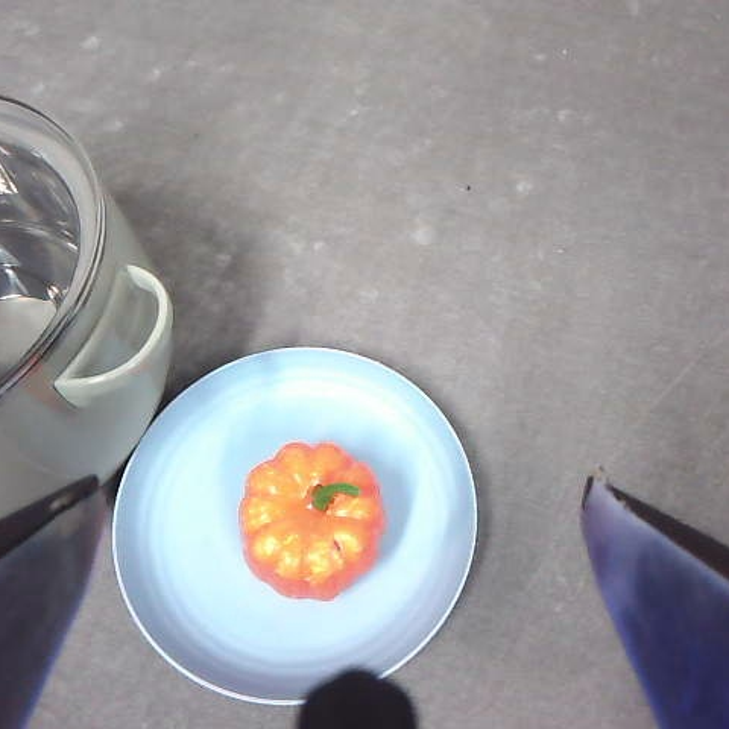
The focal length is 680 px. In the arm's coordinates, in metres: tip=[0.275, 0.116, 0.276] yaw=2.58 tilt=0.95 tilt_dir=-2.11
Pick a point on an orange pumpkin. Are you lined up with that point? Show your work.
Orange pumpkin: at (312, 515)
Where the gripper would land if lowered vertically: (352, 686)
Gap right in the image ~ -0.021 m
Gap up in the image ~ 0.071 m
Image right, in the arm's axes = (cos(yaw), sin(yaw)) = (cos(2.58), sin(2.58)) = (-0.846, 0.533)
Image up, in the arm's axes = (-sin(yaw), cos(yaw)) = (-0.533, -0.846)
Move = gap right * image right + gap up * image up = -0.021 * (-0.846, 0.533) + 0.071 * (-0.533, -0.846) = (-0.020, -0.071) m
Target = tip + move = (0.275, 0.116) + (-0.020, -0.071) = (0.255, 0.045) m
Distance to move = sqrt((-0.020)**2 + (-0.071)**2) = 0.074 m
Lined up (within 0.02 m)? 0.074 >= 0.02, so no
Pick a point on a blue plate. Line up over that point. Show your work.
Blue plate: at (254, 644)
Where the gripper would land if lowered vertically: (352, 686)
Gap right in the image ~ -0.052 m
Gap up in the image ~ 0.021 m
Image right, in the arm's axes = (cos(yaw), sin(yaw)) = (cos(2.58), sin(2.58)) = (-0.846, 0.533)
Image up, in the arm's axes = (-sin(yaw), cos(yaw)) = (-0.533, -0.846)
Move = gap right * image right + gap up * image up = -0.052 * (-0.846, 0.533) + 0.021 * (-0.533, -0.846) = (0.033, -0.045) m
Target = tip + move = (0.275, 0.116) + (0.033, -0.045) = (0.308, 0.071) m
Distance to move = sqrt(0.033**2 + (-0.045)**2) = 0.056 m
Lined up already (within 0.02 m)? 0.056 >= 0.02, so no
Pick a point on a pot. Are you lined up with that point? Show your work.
Pot: at (11, 312)
Where the gripper would land if lowered vertically: (352, 686)
Gap right in the image ~ -0.234 m
Gap up in the image ~ 0.230 m
Image right, in the arm's axes = (cos(yaw), sin(yaw)) = (cos(2.58), sin(2.58)) = (-0.846, 0.533)
Image up, in the arm's axes = (-sin(yaw), cos(yaw)) = (-0.533, -0.846)
Move = gap right * image right + gap up * image up = -0.234 * (-0.846, 0.533) + 0.230 * (-0.533, -0.846) = (0.075, -0.319) m
Target = tip + move = (0.275, 0.116) + (0.075, -0.319) = (0.350, -0.203) m
Distance to move = sqrt(0.075**2 + (-0.319)**2) = 0.328 m
Lined up (within 0.02 m)? 0.328 >= 0.02, so no
